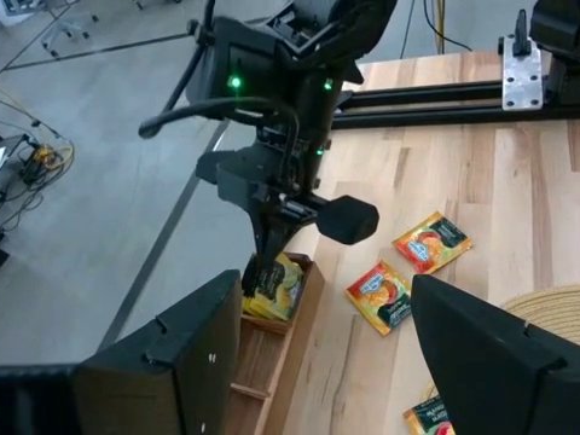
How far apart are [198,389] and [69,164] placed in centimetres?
300.9

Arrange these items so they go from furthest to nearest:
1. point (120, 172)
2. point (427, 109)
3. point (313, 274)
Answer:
point (120, 172), point (427, 109), point (313, 274)

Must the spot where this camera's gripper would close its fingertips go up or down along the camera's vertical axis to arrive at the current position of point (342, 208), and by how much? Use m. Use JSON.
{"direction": "up", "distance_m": 0.028}

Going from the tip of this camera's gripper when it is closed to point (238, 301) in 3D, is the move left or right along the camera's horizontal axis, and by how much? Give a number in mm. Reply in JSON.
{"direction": "left", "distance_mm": 26}

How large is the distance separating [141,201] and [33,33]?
3.758m

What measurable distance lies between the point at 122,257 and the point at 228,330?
201.9cm

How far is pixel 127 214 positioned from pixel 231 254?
0.777 m

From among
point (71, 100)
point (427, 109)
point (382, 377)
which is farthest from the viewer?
point (71, 100)

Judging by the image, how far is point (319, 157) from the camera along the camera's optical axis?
1.212 ft

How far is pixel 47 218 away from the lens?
2369 mm

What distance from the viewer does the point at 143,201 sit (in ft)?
7.053

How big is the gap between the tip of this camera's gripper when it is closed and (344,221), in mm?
233

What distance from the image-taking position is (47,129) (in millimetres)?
2966

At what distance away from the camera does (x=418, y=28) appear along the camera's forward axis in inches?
86.94

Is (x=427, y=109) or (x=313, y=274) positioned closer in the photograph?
(x=313, y=274)

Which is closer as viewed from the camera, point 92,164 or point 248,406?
point 248,406

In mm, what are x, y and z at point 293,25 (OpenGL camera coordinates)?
(3, 164, -336)

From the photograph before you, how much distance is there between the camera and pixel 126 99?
2.957 meters

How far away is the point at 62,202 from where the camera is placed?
241.9 centimetres

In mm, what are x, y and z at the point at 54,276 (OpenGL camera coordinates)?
(-1216, -303, -2026)

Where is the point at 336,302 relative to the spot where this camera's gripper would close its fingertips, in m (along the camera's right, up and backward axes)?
(0.046, -0.086, -0.377)

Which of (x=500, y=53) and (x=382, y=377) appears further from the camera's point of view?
(x=500, y=53)

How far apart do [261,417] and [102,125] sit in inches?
114.82

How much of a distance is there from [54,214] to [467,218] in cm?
248.7

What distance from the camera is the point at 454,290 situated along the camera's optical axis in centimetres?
9.2

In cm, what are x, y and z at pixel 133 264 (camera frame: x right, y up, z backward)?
(-75.0, -22.3, -188.3)

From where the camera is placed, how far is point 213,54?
0.300 metres
